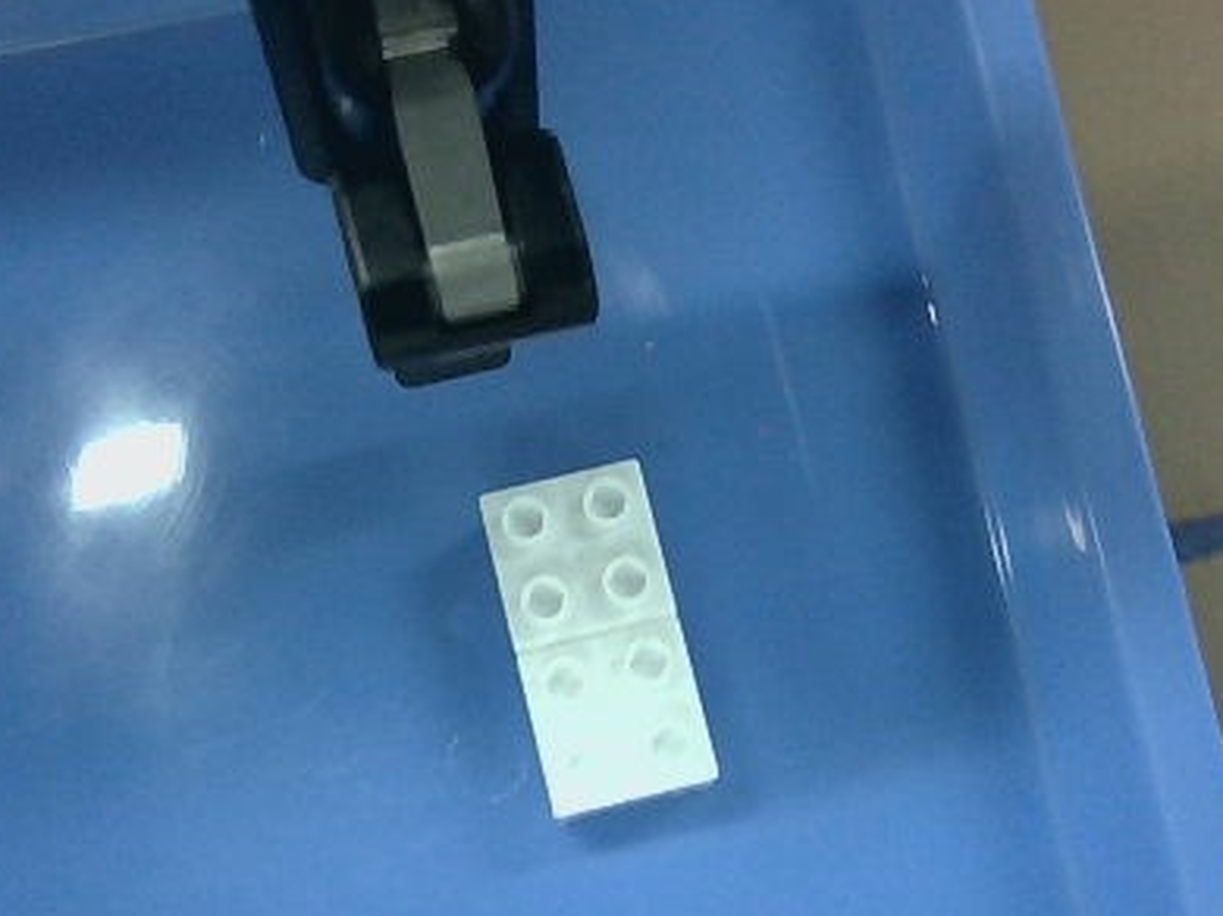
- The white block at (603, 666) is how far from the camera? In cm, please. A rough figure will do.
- About 27 cm
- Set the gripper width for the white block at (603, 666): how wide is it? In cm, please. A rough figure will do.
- About 3 cm
